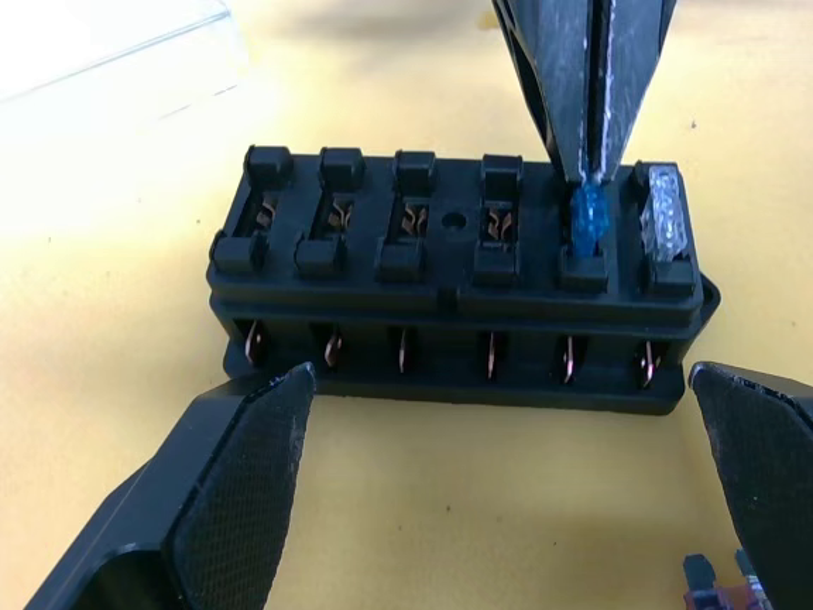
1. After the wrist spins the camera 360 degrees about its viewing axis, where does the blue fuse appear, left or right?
right
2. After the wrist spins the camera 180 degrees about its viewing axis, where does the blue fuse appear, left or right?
left
